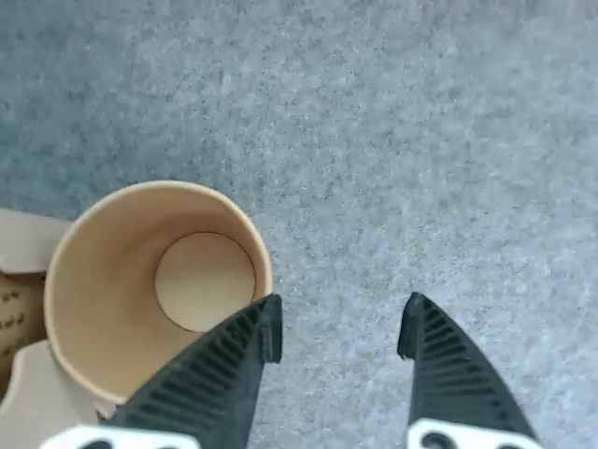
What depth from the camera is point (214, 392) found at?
0.089m

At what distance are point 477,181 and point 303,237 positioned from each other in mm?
102

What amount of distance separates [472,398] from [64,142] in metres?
0.230

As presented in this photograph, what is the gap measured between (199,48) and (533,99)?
18.8 cm

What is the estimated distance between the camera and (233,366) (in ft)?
0.321

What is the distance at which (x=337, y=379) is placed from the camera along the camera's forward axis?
22.5 centimetres

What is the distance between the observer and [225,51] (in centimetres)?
23.2

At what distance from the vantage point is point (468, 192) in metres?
0.233

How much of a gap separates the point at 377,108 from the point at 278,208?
0.078m

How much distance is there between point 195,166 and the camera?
229 mm

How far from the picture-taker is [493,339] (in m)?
0.229

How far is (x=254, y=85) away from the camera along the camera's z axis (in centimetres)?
23.2

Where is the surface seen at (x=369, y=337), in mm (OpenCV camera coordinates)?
(32, 60, 227)

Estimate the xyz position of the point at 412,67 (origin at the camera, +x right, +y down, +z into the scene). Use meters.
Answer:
(0.057, -0.088, 0.236)

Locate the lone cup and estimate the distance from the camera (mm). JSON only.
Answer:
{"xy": [141, 282], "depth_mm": 204}
